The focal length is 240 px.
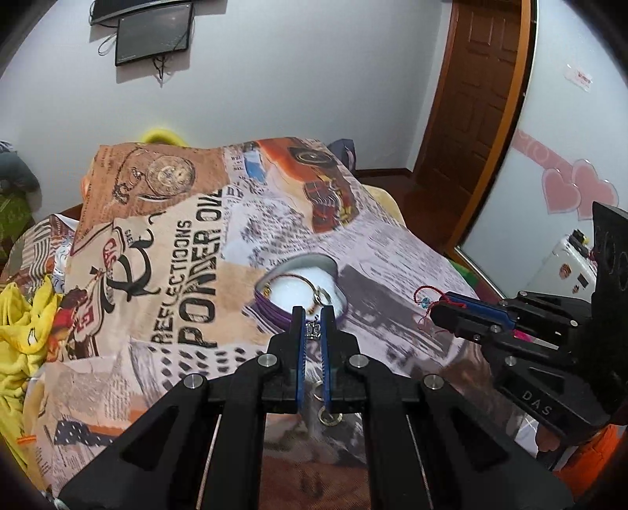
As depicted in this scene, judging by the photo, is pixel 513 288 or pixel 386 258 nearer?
pixel 386 258

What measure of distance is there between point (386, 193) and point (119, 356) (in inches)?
25.09

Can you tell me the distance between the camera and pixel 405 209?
1.700 metres

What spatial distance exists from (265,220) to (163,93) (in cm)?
116.6

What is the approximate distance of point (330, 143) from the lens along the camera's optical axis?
1482 millimetres

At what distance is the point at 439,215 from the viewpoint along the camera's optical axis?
67.63 inches

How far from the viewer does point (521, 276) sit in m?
0.851

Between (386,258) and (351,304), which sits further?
(386,258)

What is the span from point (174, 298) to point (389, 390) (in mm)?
251

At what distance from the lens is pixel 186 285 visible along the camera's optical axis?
246 millimetres

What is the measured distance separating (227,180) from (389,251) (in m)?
0.408

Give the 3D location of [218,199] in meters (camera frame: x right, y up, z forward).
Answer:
(-0.162, 0.090, 0.378)

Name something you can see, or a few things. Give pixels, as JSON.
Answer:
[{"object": "small silver trinket", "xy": [313, 328]}, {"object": "gold hoop earring", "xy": [328, 417]}]

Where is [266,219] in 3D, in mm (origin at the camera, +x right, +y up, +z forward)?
(-74, 51, 363)

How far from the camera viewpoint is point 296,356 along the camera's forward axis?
0.086m

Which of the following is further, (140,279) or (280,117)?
(280,117)

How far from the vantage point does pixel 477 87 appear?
1.180 m

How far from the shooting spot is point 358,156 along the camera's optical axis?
1794 millimetres
